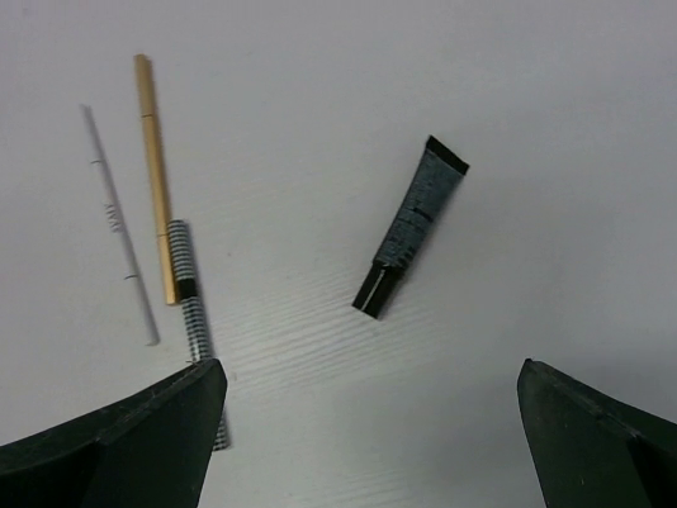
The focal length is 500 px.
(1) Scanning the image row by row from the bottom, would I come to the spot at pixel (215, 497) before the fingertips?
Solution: Yes
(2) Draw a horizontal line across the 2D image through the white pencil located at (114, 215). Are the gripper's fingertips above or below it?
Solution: Below
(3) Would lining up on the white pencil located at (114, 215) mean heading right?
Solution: No
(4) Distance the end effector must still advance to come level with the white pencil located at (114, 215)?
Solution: Roughly 14.1 centimeters
